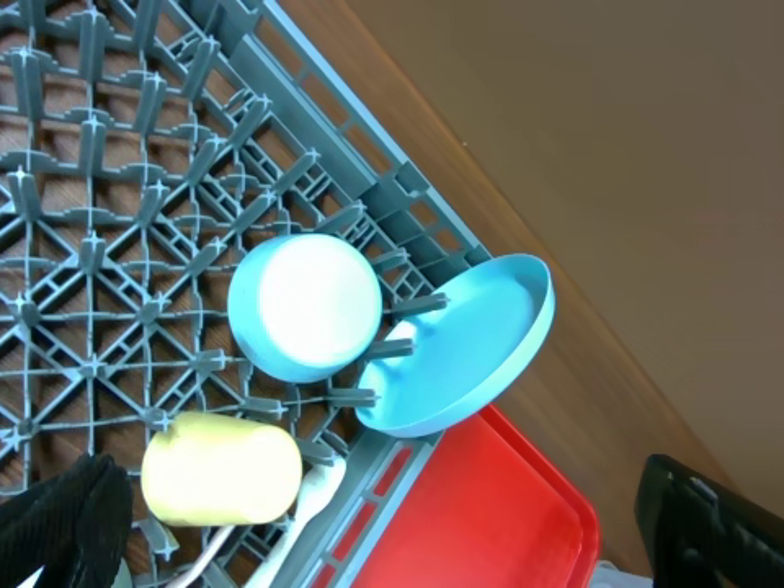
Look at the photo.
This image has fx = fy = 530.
- If someone viewed this photo upside down, would the white plastic utensil at (320, 484) look lower than the cup at (306, 307) to them?
- No.
- Treating the picture as a map oriented with south at the top, which is further south: the cup at (306, 307) or the white plastic utensil at (320, 484)?
- The cup.
